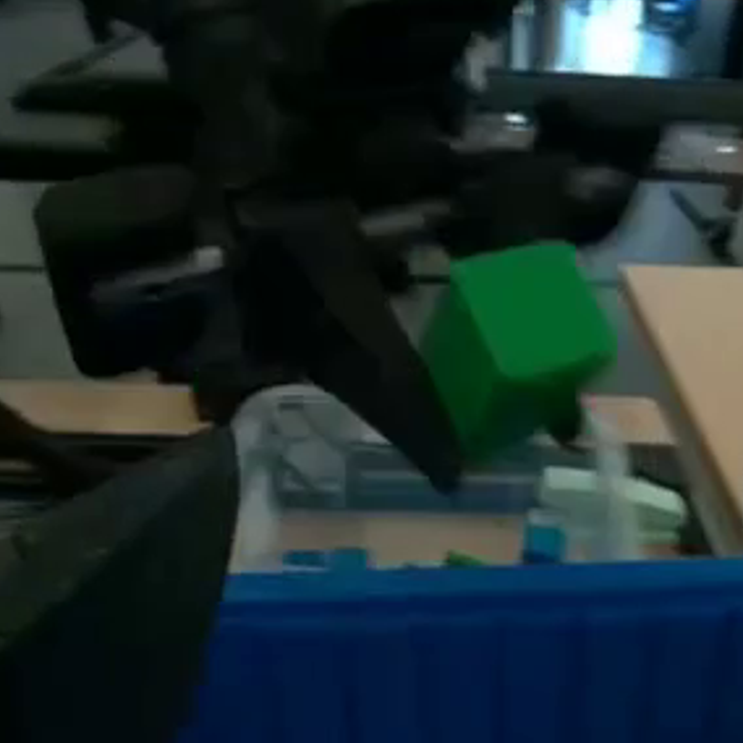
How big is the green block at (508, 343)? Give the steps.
True size ≈ 4.2 cm
Opposite edges: (432, 377), (597, 304)
Size in the image = √((597 - 432)² + (377 - 304)²) = 180 px
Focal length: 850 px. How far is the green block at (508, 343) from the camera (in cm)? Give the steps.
Distance = focal length × true size / size in the image = 850 × 4.2 / 180 = 19.8 cm
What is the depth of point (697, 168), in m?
2.480
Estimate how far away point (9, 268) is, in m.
2.924
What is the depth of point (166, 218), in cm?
22.1
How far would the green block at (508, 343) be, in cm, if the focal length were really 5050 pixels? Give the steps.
Distance = focal length × true size / size in the image = 5050 × 4.2 / 180 = 117.8 cm
